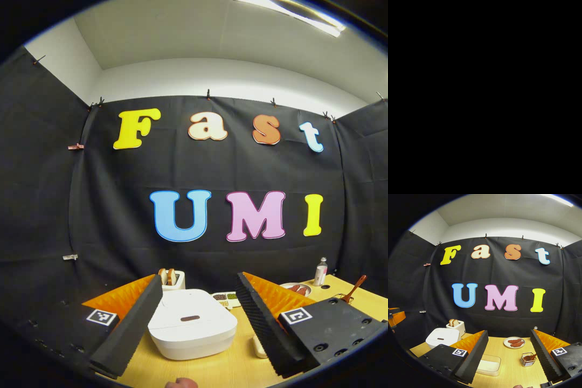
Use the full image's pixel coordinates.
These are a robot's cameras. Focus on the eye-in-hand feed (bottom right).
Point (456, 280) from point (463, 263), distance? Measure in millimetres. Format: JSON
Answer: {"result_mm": 256}
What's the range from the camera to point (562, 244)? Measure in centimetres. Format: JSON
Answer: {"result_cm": 79.4}
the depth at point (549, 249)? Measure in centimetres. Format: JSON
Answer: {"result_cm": 80.9}
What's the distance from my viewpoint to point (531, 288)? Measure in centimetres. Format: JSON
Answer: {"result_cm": 83.2}
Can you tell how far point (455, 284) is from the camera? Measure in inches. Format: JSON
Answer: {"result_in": 40.2}
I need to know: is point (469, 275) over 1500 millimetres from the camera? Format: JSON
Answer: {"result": false}
